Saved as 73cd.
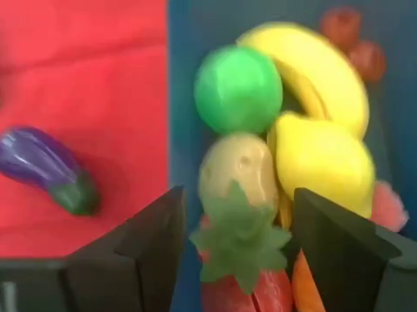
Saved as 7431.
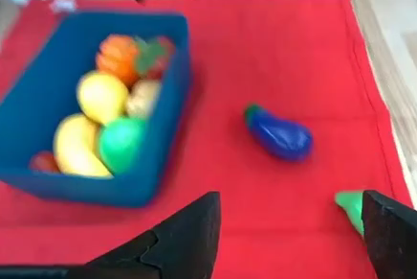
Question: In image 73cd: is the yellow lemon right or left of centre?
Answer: right

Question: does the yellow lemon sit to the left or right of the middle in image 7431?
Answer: left

